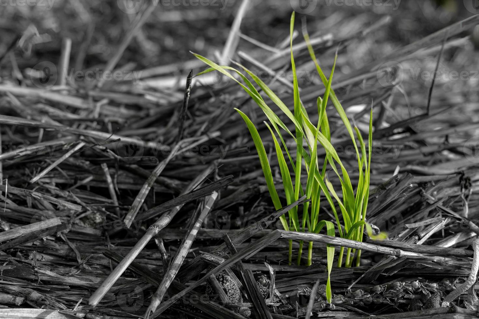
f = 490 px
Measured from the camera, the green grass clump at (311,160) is 0.324m away.
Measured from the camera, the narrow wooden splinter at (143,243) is 0.337m away.
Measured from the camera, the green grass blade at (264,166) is 0.340m away.
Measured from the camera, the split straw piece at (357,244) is 0.330m away.
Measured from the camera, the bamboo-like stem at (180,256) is 0.337m away.
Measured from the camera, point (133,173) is 0.433m away.
